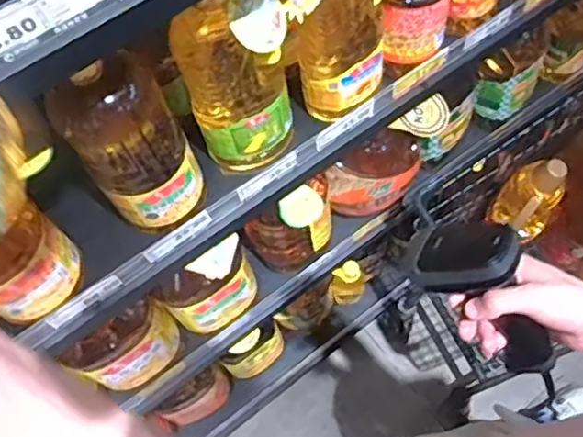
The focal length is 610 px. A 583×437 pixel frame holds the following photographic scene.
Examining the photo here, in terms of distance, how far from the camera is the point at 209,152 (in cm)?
79.4

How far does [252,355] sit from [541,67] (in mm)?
839

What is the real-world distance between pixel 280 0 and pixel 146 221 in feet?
0.978

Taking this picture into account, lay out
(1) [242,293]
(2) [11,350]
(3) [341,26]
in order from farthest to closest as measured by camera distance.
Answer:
(1) [242,293] > (3) [341,26] > (2) [11,350]

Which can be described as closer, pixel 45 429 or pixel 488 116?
pixel 45 429

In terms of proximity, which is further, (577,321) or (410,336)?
(410,336)

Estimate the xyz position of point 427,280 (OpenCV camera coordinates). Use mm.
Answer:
(117, 53, 514)

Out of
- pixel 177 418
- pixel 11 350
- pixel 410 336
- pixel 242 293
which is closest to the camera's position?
pixel 11 350

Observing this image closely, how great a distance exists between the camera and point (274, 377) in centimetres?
143.6

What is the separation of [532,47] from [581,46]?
17.7 cm

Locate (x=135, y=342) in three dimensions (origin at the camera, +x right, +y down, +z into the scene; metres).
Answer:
(-0.232, 0.186, 0.921)

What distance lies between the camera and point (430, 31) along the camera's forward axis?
76.2 cm

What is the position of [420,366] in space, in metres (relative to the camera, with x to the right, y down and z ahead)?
(0.326, 0.373, 1.511)

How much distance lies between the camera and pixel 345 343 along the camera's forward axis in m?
1.528

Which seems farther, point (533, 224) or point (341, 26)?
point (533, 224)

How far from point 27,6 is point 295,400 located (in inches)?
47.46

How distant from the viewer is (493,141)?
1.211 meters

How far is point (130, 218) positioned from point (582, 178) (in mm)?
872

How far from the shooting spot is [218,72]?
655mm

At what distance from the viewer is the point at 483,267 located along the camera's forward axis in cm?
48.1

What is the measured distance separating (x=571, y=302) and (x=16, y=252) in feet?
1.742

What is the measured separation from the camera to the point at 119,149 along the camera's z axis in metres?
0.616

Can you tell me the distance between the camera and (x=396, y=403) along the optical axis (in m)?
1.481
